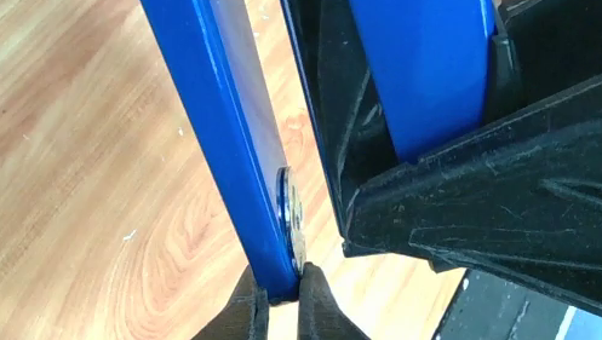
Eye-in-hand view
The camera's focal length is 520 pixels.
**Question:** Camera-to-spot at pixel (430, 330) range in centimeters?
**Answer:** Somewhere near 33.3 cm.

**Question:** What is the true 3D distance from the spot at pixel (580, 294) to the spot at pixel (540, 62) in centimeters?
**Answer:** Straight line: 4.9 cm.

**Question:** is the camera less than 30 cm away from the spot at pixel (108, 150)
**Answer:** yes

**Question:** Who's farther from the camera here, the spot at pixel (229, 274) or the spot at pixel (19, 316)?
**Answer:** The spot at pixel (229, 274), by depth.

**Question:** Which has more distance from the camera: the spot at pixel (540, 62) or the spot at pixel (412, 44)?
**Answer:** The spot at pixel (540, 62) is more distant.

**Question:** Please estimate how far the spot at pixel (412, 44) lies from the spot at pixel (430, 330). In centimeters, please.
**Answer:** It's about 28.4 cm.

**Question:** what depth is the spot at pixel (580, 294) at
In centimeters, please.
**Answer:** Depth: 10.5 cm.

